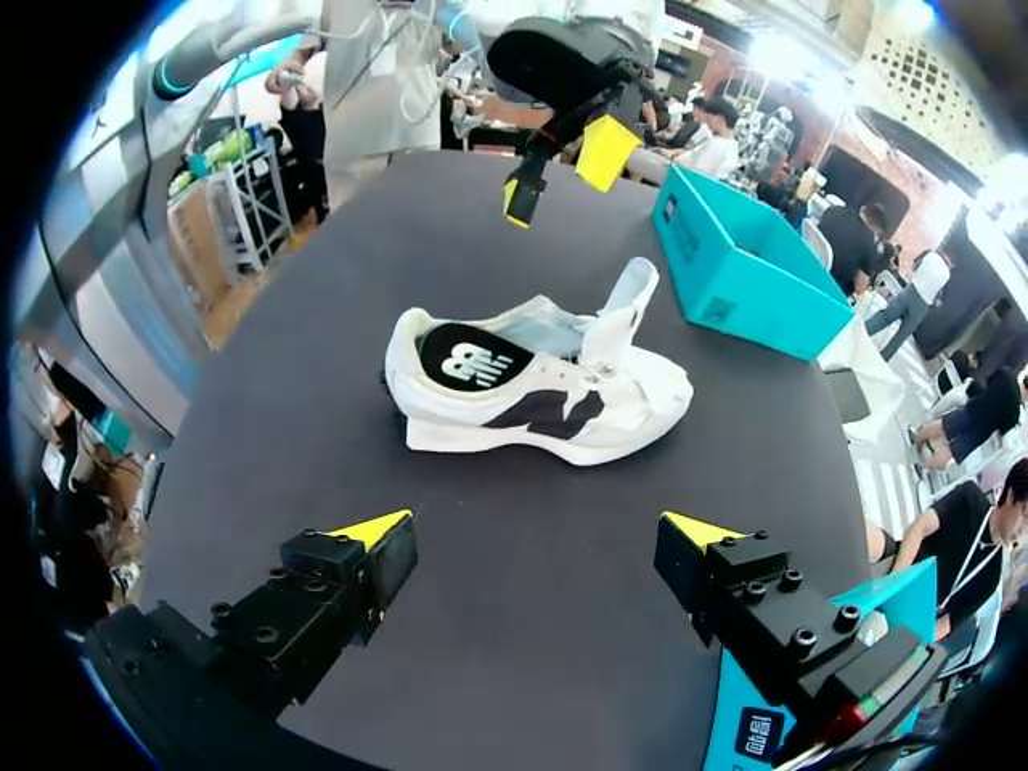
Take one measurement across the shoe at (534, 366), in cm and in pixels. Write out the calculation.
True span ≈ 13.2 cm
Edges: (520, 305), (554, 454)
Apparent span = √((554 − 520)² + (454 − 305)²) = 153 px
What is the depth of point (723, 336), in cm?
45.7
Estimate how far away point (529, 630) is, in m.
0.23
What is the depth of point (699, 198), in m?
0.43
